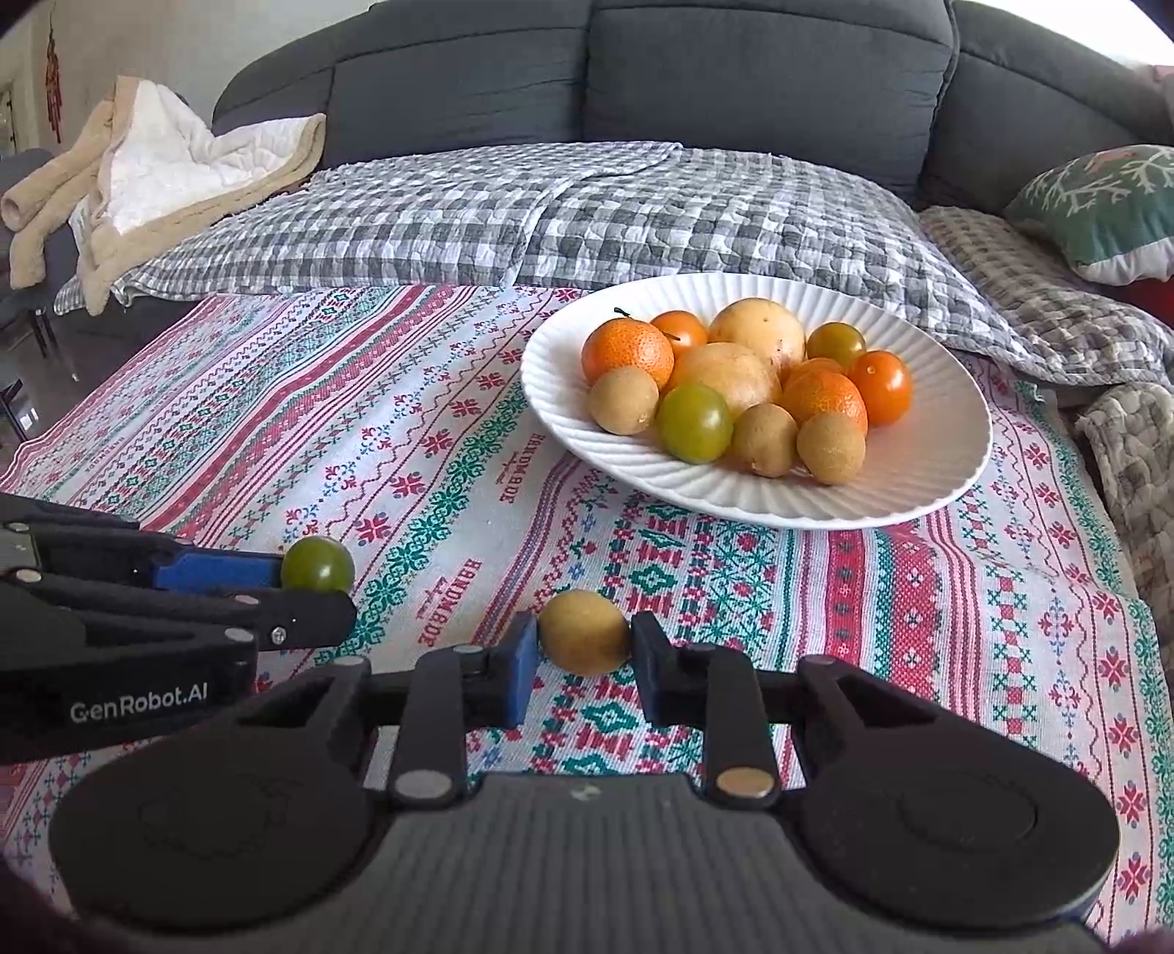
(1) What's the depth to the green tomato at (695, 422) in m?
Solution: Depth: 0.192 m.
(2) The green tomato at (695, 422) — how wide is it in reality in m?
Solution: Probably around 0.028 m.
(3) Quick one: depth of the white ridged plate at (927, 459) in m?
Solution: I'd say 0.185 m.
